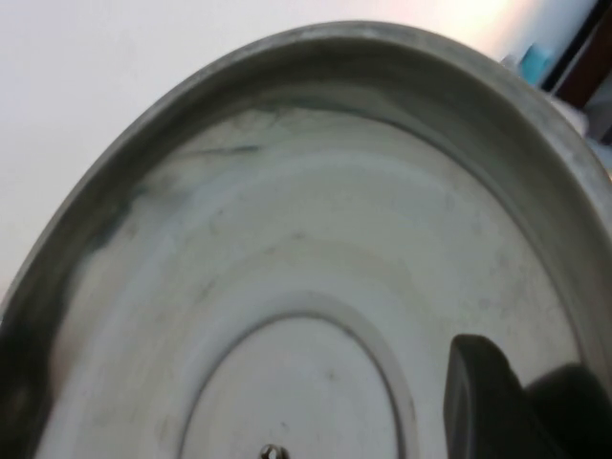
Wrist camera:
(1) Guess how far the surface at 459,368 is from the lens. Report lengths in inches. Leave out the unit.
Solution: 4.0
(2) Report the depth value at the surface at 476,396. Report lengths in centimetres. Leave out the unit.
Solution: 8.8
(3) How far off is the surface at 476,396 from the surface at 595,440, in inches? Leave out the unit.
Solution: 1.1
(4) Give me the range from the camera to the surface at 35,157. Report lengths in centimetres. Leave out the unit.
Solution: 39.5
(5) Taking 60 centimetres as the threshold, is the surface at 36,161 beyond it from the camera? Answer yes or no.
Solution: No
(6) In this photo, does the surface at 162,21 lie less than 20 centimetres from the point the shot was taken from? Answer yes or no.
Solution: No
